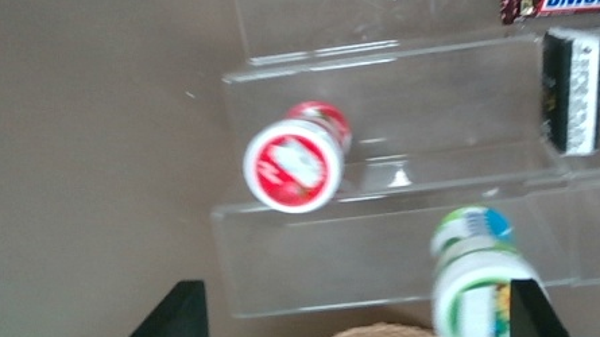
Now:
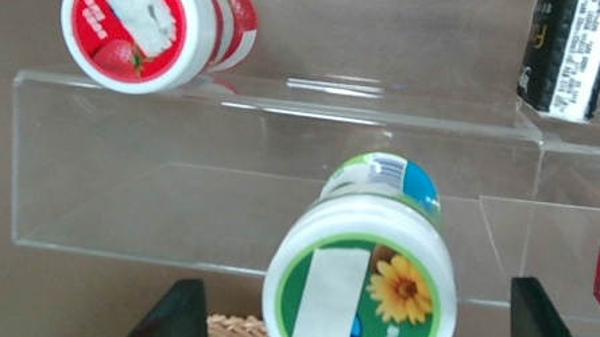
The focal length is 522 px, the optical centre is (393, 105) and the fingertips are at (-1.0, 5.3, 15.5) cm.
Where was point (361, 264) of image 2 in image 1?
[487, 294]
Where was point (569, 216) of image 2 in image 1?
[598, 212]
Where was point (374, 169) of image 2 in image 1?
[467, 223]
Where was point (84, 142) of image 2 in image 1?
[269, 244]
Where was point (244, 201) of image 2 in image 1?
[382, 257]
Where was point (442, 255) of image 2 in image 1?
[526, 267]
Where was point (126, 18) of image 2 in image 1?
[288, 168]
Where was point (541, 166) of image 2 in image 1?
[572, 188]
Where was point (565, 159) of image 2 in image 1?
[587, 180]
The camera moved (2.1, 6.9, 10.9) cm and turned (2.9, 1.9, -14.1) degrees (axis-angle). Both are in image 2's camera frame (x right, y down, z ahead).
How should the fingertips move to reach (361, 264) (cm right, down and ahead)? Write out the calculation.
Same point in image 1: (487, 294)
Lens distortion: small
Without the rotation = (487, 294) rotated by (-2.9, -1.9, 14.1) degrees = (418, 339)
Parallax in y = 339 - 264 = 75 px
Pixels from centre = 339 - 105 = 234 px
Depth = (focal length * move down - pixels from centre * move ahead) / parallax = (522 * 6.9 - 234 * 10.9) / 75 = (3601.8 - 2550.6) / 75 = 1051.2 / 75 = 14.0 cm
Right of the camera = (x - centre x) * depth / focal length = (361 - 393) * 14.0 / 522 = -0.9 cm
Down from the camera = (y - centre y) * depth / focal length = (264 - 105) * 14.0 / 522 = 4.3 cm
From the fingertips = (right, down, depth) - fingertips = (-0.9, 4.3, 14.0) - (-1.0, 5.3, 15.5) = (0.1, -1.0, -1.5) cm
Between the fingers? maybe
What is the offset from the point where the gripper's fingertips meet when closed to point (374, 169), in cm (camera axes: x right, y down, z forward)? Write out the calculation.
Same point in image 1: (467, 223)
Lens distortion: small
Without the rotation = (467, 223) rotated by (-2.9, -1.9, 14.1) degrees = (416, 263)
Parallax in y = 263 - 169 = 94 px
Pixels from centre = 263 - 105 = 158 px
Depth = (focal length * move down - pixels from centre * move ahead) / parallax = (522 * 6.9 - 158 * 10.9) / 94 = (3601.8 - 1722.2) / 94 = 1879.6 / 94 = 20.0 cm
Right of the camera = (x - centre x) * depth / focal length = (374 - 393) * 20.0 / 522 = -0.7 cm
Down from the camera = (y - centre y) * depth / focal length = (169 - 105) * 20.0 / 522 = 2.5 cm
From the fingertips = (right, down, depth) - fingertips = (-0.7, 2.5, 20.0) - (-1.0, 5.3, 15.5) = (0.3, -2.8, 4.5) cm
Between the fingers? no
